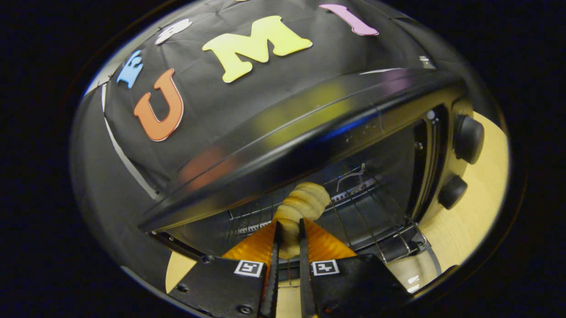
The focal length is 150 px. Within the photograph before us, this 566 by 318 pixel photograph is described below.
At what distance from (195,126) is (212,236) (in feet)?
1.443

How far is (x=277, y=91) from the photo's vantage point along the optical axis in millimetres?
413

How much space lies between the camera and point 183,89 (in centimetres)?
40.8

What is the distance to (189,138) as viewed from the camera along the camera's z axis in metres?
0.468

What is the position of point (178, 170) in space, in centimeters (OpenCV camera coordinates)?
(-43.8, 4.7, 51.6)

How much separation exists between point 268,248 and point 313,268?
4.2 cm

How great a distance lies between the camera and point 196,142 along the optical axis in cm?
47.1

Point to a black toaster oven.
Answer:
[314, 119]

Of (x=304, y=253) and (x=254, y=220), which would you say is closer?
(x=304, y=253)

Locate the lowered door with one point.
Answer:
[406, 246]

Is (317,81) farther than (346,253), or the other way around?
(317,81)

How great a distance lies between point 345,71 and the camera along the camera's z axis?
37.7 centimetres

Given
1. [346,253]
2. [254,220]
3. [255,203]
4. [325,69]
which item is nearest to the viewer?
[346,253]

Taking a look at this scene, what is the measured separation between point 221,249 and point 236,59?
0.580 metres

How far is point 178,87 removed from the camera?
40.5 cm

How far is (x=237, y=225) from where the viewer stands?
0.217 m

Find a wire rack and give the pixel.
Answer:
[360,202]

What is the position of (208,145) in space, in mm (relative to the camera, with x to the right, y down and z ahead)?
(-259, -56, 474)

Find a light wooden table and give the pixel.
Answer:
[479,198]

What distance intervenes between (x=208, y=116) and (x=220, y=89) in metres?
0.113

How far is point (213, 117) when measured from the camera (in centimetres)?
44.3
